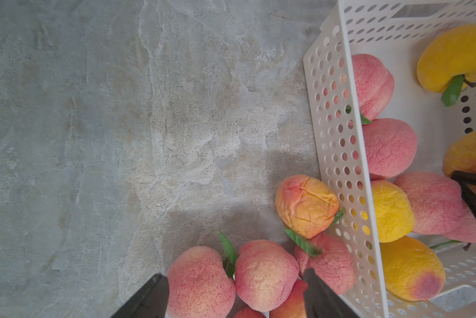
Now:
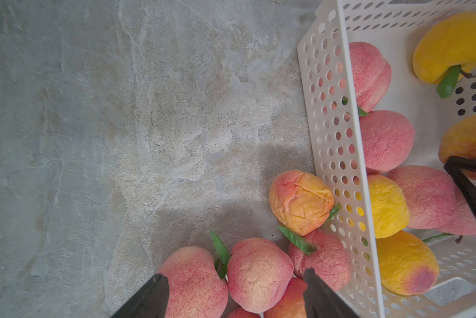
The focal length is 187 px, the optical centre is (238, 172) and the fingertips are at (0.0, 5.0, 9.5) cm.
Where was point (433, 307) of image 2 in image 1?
[440, 313]
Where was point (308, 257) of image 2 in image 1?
[314, 260]
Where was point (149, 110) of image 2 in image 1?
[164, 118]
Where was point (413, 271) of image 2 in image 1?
[419, 276]
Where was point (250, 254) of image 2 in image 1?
[257, 255]
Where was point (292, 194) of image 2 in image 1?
[298, 197]
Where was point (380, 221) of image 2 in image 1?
[385, 225]
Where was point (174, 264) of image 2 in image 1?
[185, 262]
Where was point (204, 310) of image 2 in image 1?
[213, 306]
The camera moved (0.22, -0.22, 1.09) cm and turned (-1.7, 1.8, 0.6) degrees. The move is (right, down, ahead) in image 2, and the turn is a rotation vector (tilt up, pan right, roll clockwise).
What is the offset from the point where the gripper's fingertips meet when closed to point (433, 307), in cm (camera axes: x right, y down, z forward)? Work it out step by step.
In image 1: (440, 313)
Lens distortion: small
Without the rotation = (440, 313) rotated by (1.7, -1.8, -0.6) degrees = (425, 298)
Disparity in y = 298 − 307 = -9 px, too small to triangulate
Depth ≈ 19.6 cm
Right of the camera ≈ 20.6 cm
Down from the camera ≈ 13.2 cm
Offset = (right, down, depth) − fingertips = (20.6, 13.2, 19.6) − (0.0, 5.0, 9.5) = (20.6, 8.2, 10.1) cm
If I closed now, would that point be between the fingertips? no
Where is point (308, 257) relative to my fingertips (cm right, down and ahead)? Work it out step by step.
In image 1: (314, 260)
Lens distortion: small
Without the rotation = (314, 260) rotated by (1.7, -1.8, -0.6) degrees = (307, 252)
Disparity in y = 252 − 257 = -5 px, too small to triangulate
Depth ≈ 20.2 cm
Right of the camera ≈ 7.6 cm
Down from the camera ≈ 8.6 cm
Offset = (right, down, depth) − fingertips = (7.6, 8.6, 20.2) − (0.0, 5.0, 9.5) = (7.6, 3.6, 10.7) cm
If I closed now, would that point be between the fingertips? no
